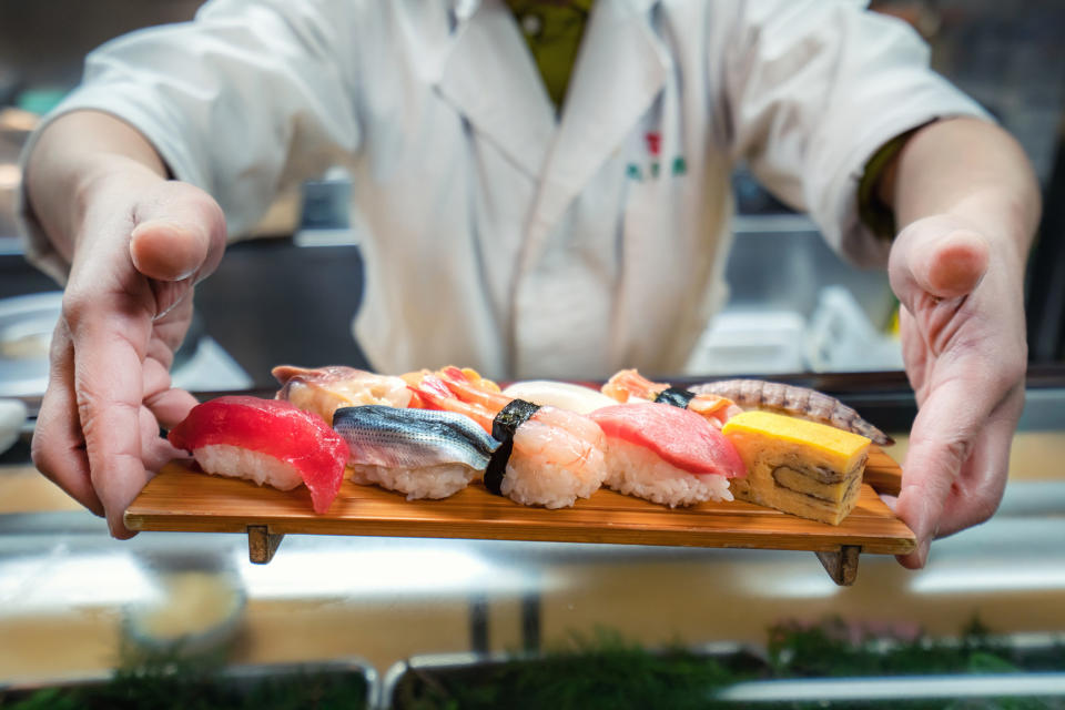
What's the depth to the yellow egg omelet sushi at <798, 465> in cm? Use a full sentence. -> The picture puts the yellow egg omelet sushi at <798, 465> at a depth of 33.3 cm.
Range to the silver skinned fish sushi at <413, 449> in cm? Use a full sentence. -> The silver skinned fish sushi at <413, 449> appears at a camera distance of 33.7 cm.
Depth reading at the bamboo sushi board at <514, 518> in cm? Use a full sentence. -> The bamboo sushi board at <514, 518> lies at roughly 33.2 cm from the camera.
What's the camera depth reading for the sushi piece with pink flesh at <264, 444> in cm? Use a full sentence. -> Measured from the camera, the sushi piece with pink flesh at <264, 444> is 34.1 cm away.
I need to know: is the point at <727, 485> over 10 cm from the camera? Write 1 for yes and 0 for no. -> 1
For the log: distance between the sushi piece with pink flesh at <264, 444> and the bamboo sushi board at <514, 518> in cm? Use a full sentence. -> The 3D distance between the sushi piece with pink flesh at <264, 444> and the bamboo sushi board at <514, 518> comes to 10.0 cm.
